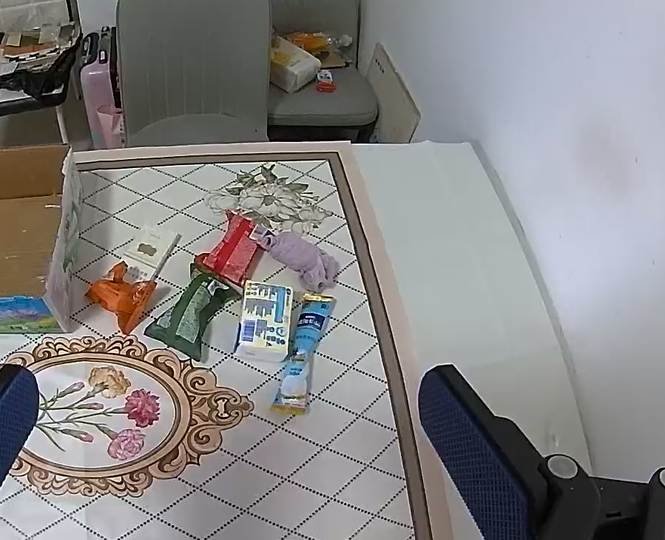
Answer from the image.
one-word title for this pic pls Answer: Tabletop
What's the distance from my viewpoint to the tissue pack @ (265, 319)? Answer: about 554 mm
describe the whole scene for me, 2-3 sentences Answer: A table with a patterned cloth holds a loose group of small packets, a bundled lilac cloth and a white, blue and yellow pack. An open cardboard box sits at the left edge, and dark gripper parts show at the lower left and right. Grey chairs and a pink suitcase are in the background, with a white wall on the right.
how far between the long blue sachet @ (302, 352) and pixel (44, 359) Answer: about 332 mm
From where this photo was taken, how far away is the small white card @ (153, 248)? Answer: about 594 mm
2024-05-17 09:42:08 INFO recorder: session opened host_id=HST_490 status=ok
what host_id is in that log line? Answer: HST_490
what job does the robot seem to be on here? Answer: It looks set to pick up the small items on the table, possibly to put them in the open box.
